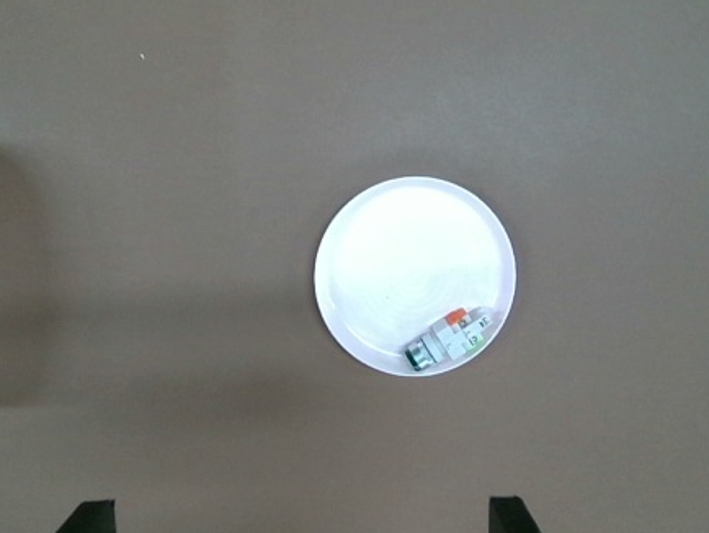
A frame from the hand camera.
- point x=139, y=187 camera distance: 59.3 cm
- point x=128, y=5 camera distance: 57.5 cm
- point x=49, y=92 camera distance: 58.4 cm
- point x=350, y=54 camera distance: 57.8 cm
- point x=267, y=105 camera distance: 58.4 cm
- point x=535, y=216 camera distance: 59.1 cm
